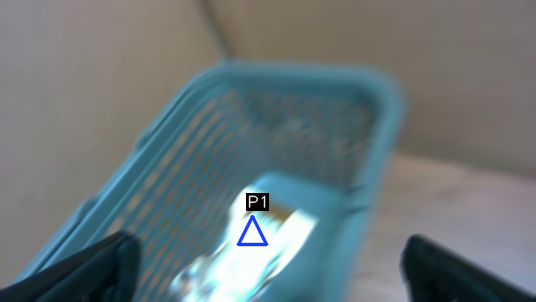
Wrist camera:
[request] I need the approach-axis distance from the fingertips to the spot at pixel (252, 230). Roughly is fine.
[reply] 0.28 m.
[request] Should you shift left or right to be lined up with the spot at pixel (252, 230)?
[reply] Left.
